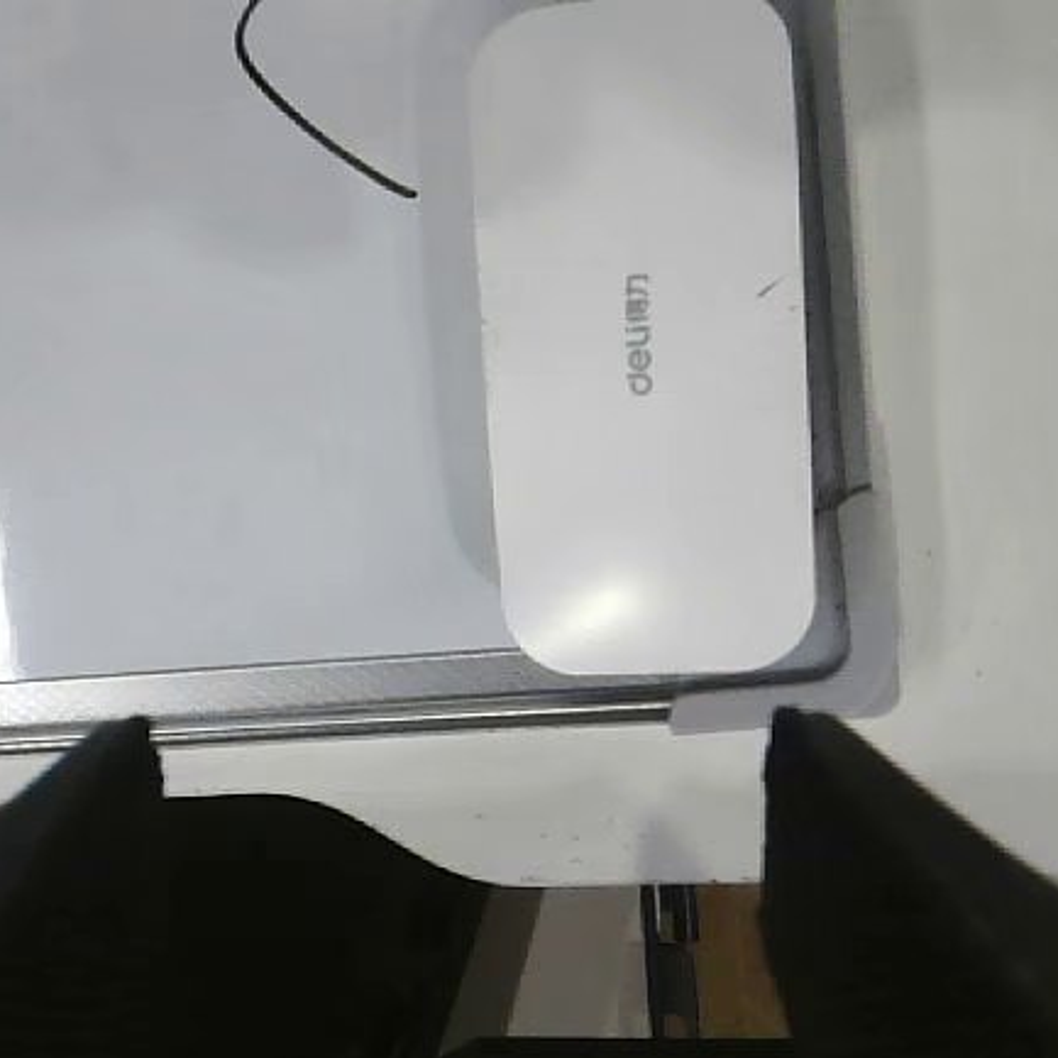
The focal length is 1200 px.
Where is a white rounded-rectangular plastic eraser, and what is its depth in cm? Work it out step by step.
Pixel: (634, 120)
Opposite edges: (485, 344), (803, 330)
Apparent size = sqrt((803 - 485)**2 + (344 - 330)**2) = 318 px
True size ~ 6.0 cm
Depth = focal length * true size / apparent size = 1200 * 6.0 / 318 = 22.6 cm
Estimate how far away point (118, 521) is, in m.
0.29
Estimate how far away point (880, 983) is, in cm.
9.2
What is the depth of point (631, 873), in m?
0.28
